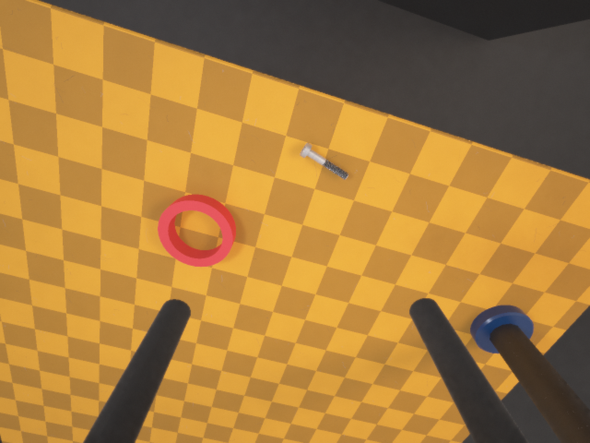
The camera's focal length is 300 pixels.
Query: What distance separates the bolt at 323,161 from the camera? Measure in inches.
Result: 14.8 inches.
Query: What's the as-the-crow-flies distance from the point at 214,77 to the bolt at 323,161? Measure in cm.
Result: 16.2 centimetres.
